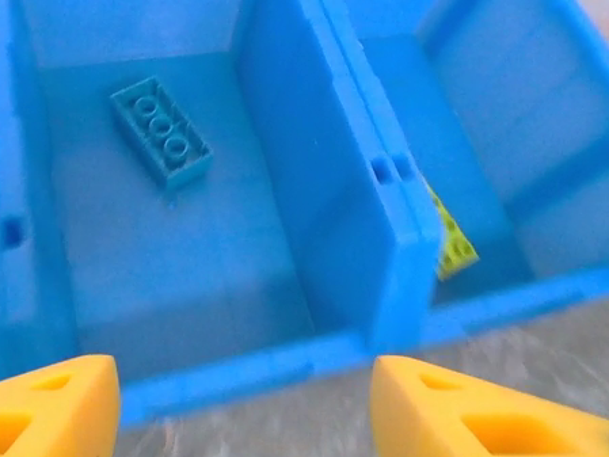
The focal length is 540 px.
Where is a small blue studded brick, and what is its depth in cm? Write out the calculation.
Pixel: (156, 128)
Edges: (127, 87), (193, 178)
Apparent span = √((193 - 127)² + (178 - 87)²) = 112 px
Actual span ≈ 6.8 cm
Depth = focal length · actual span / apparent span = 540 · 6.8 / 112 = 32.8 cm
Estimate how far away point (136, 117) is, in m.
0.32
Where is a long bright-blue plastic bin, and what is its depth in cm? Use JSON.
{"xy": [533, 134], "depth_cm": 32.2}
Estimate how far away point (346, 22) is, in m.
0.25
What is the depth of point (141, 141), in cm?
30.7
